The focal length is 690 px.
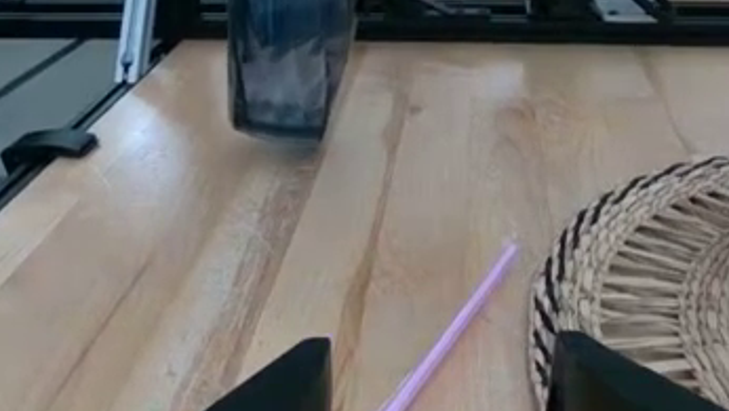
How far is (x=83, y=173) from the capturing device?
0.450 m

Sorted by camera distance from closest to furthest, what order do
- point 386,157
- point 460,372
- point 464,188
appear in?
point 460,372 < point 464,188 < point 386,157

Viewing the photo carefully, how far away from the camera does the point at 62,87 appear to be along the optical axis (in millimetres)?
2800

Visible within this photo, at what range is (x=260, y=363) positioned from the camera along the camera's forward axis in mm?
294

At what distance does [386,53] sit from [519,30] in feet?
0.403

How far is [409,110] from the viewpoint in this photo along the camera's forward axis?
516 mm

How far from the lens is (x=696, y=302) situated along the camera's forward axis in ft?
1.010

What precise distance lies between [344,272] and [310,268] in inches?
0.72

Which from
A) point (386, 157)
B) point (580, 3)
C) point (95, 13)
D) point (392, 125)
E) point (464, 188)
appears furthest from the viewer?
point (95, 13)

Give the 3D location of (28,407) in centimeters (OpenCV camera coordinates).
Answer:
(-13.8, 8.3, 27.6)

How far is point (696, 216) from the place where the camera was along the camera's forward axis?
0.368 meters

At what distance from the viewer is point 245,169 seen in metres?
0.444

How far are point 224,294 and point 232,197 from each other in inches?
3.72

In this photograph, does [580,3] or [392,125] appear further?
[580,3]

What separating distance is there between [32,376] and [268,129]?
0.767 feet

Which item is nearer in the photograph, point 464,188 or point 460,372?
point 460,372

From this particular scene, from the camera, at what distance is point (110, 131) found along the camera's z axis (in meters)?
0.503

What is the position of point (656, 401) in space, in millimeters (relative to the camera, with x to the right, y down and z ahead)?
(34, 23, 78)

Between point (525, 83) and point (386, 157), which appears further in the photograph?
point (525, 83)

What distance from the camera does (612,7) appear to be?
628mm

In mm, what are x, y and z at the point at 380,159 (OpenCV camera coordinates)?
(11, -30, 451)

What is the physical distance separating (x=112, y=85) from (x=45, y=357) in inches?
13.01

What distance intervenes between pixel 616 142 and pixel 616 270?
0.508 feet
